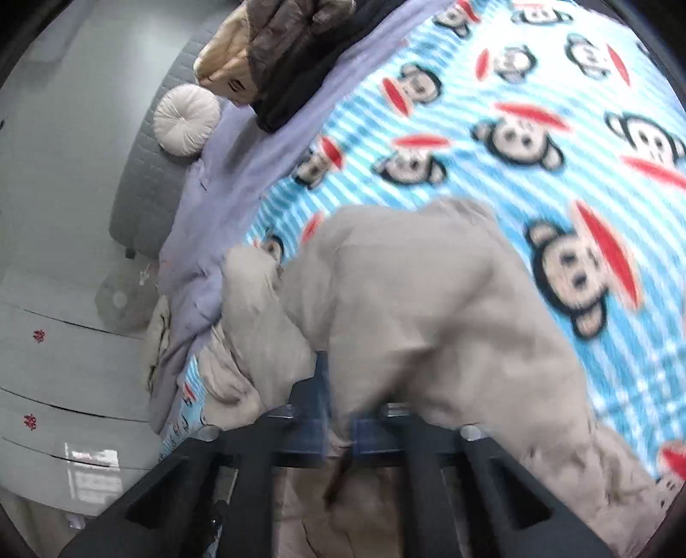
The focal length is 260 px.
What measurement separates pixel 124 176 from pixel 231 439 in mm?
1493

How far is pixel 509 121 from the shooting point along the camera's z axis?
0.142m

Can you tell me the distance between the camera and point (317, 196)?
27.7cm

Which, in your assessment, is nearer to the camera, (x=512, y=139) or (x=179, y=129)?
(x=512, y=139)

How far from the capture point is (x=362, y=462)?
0.227ft

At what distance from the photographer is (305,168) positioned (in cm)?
29.0

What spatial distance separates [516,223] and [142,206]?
151.3cm

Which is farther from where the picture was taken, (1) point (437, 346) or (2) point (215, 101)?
(2) point (215, 101)

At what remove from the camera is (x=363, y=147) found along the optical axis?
250 mm

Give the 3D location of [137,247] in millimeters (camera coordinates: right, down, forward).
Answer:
(-1166, -264, 1197)

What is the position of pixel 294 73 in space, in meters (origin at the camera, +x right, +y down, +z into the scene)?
(-0.074, -0.380, 0.337)

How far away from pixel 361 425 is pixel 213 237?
580mm

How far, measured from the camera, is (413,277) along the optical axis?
11.1 centimetres

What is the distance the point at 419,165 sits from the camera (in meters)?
0.199

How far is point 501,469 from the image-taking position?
0.159 ft

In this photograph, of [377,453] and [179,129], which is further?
[179,129]

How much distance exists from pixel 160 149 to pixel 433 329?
54.53 inches

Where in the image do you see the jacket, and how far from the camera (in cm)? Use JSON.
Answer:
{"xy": [407, 300], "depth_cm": 10.9}
